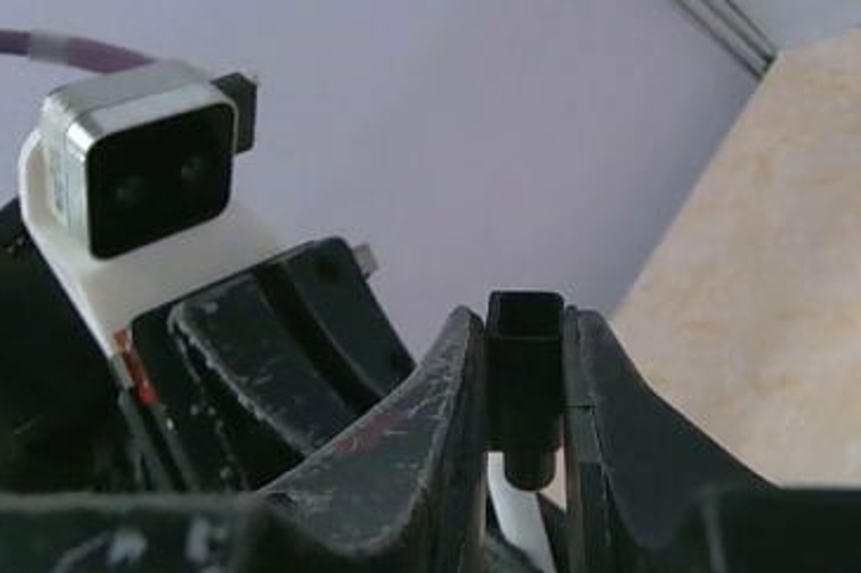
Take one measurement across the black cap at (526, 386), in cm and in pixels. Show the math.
Physical size ≈ 3.1 cm
Opposite edges: (526, 293), (526, 489)
Apparent size = 489 - 293 = 196 px
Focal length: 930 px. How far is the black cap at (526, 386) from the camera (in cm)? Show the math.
Depth = focal length · physical size / apparent size = 930 · 3.1 / 196 = 14.7 cm
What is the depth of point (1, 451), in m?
0.278
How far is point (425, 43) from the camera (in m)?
0.875
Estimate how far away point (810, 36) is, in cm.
93.4
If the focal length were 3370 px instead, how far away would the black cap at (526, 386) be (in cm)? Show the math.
Depth = focal length · physical size / apparent size = 3370 · 3.1 / 196 = 53.3 cm
